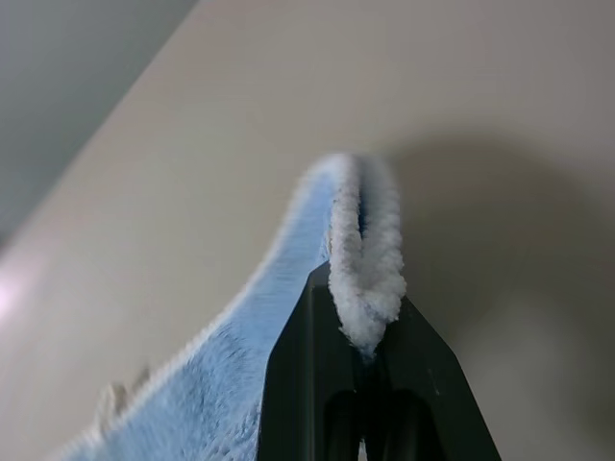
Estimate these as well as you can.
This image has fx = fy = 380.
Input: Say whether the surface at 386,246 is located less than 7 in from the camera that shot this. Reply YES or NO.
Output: YES
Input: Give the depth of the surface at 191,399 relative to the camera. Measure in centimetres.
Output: roughly 14 cm
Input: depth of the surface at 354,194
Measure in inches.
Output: roughly 3 in
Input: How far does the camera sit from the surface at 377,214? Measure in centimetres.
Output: roughly 9 cm
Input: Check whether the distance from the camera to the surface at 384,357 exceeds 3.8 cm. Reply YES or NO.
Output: YES
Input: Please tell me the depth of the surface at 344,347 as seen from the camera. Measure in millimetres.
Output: roughly 62 mm
